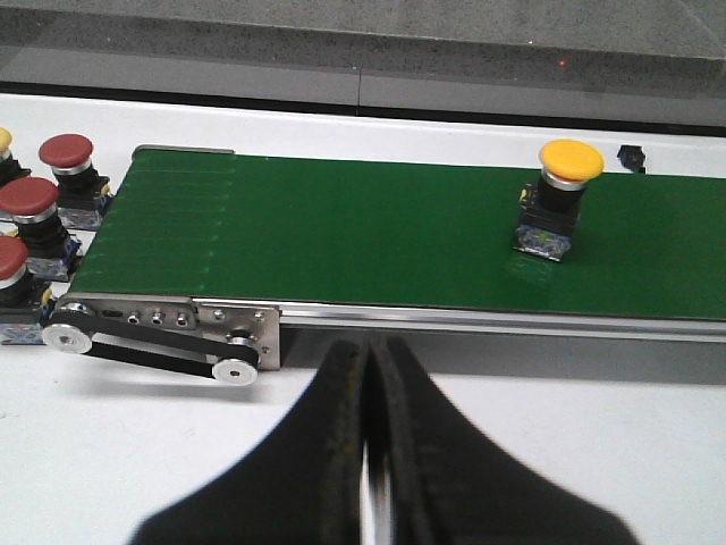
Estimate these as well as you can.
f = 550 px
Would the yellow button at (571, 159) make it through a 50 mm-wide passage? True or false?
true

